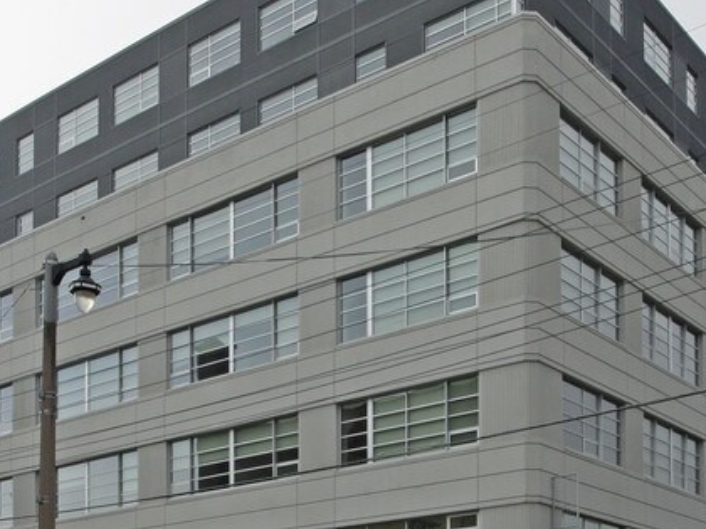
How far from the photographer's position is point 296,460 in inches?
1910

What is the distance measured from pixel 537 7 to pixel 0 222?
31.4 metres

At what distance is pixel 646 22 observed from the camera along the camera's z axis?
5433cm

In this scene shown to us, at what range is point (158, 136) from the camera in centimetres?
5855

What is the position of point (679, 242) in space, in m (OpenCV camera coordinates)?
(12.24, -0.82, 54.27)

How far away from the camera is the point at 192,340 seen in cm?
5376

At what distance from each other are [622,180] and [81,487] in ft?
81.7

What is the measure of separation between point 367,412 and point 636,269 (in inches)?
420

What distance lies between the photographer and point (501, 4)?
4501 cm

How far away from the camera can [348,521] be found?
46067mm

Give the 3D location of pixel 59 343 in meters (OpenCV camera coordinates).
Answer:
(-11.96, 3.23, 59.66)

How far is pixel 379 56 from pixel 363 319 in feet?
29.9

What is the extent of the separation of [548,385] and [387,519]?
6.91 m

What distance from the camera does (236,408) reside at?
5096 centimetres

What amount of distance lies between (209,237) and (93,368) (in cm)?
871

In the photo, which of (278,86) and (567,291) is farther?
(278,86)

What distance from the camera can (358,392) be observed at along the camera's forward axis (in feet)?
152

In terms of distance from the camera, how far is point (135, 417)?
55673 millimetres

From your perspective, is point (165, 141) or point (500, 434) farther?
point (165, 141)

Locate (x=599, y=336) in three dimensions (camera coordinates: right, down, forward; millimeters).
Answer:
(7867, 2306, 46251)
